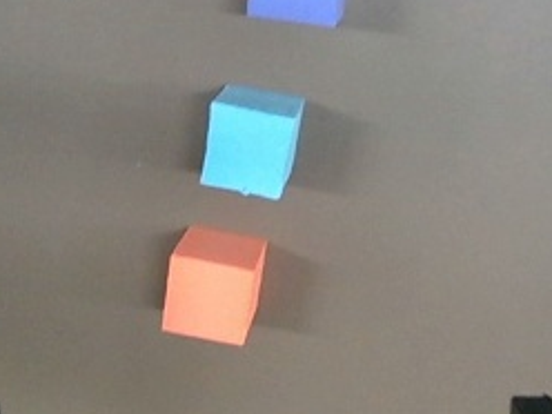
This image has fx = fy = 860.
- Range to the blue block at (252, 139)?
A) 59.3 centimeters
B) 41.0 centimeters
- A
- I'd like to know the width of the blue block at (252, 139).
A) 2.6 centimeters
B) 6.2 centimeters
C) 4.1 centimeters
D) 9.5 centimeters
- B
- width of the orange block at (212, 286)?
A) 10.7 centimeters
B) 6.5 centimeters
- B
